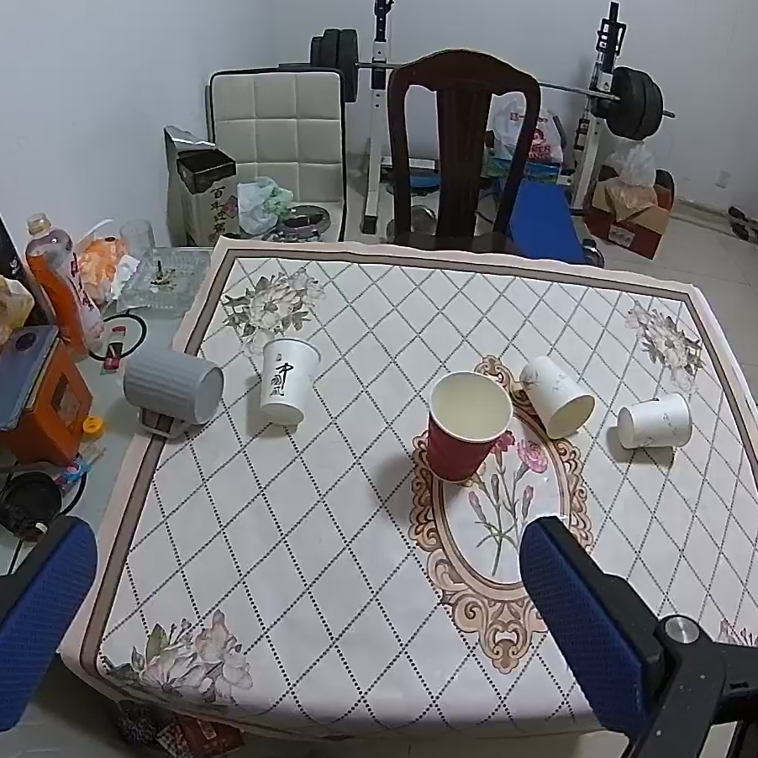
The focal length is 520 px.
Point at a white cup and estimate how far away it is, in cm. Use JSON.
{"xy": [289, 361], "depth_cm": 61.0}
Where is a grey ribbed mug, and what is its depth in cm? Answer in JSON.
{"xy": [172, 384], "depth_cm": 58.3}
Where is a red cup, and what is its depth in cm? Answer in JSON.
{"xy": [471, 407], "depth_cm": 50.3}
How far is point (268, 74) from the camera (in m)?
1.322
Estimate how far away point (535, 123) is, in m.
1.186
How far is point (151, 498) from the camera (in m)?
0.563
